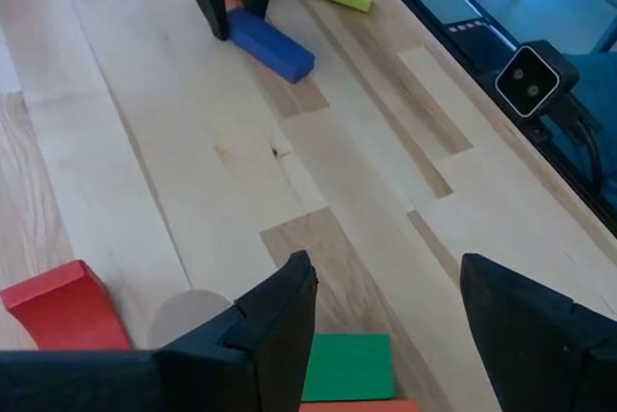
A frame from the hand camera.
Q: Cutting away the image from the bottom up, is the green block at pixel column 350, row 376 gone before the purple block at pixel column 283, row 56?
A: yes
Q: If the image is revealed gradually from the bottom up, which of the green block at pixel column 350, row 376 or the purple block at pixel column 283, row 56 appears first?
A: the green block
Q: Dragging both straight at the camera, does the green block at pixel column 350, row 376 reach it before the purple block at pixel column 283, row 56?
A: yes
Q: Pulled directly away from the camera, would the purple block at pixel column 283, row 56 lead the way ahead of the green block at pixel column 350, row 376?
A: yes
